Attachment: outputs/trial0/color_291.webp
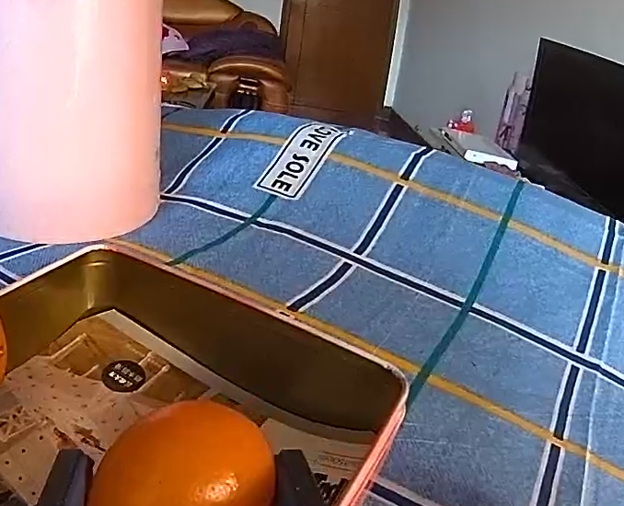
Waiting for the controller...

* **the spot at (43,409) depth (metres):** 0.20
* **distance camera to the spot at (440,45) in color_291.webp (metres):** 3.52
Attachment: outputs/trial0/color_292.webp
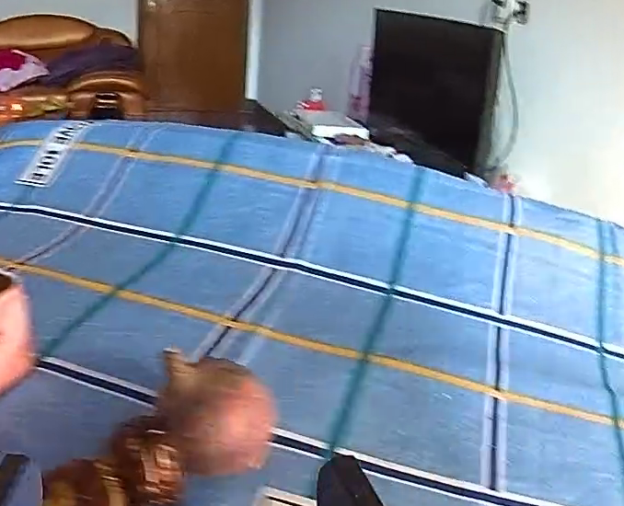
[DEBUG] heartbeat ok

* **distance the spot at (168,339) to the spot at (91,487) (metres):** 0.14
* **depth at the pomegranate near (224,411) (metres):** 0.20
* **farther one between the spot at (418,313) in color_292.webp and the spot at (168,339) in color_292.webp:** spot at (418,313) in color_292.webp
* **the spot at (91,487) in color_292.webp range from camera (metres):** 0.17
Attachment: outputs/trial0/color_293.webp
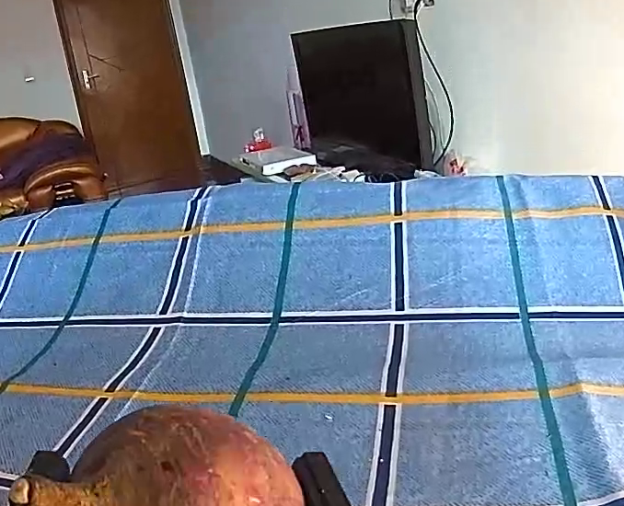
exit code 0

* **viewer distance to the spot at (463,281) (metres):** 0.36
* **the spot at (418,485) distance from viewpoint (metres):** 0.22
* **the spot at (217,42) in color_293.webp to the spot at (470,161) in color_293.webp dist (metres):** 2.54
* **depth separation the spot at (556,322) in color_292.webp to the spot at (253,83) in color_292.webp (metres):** 4.19
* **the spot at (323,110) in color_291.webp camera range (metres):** 4.33
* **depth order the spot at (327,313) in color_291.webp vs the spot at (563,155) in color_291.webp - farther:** spot at (563,155) in color_291.webp
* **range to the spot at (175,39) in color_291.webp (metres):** 3.27
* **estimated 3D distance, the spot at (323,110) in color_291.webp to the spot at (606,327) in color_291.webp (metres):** 4.16
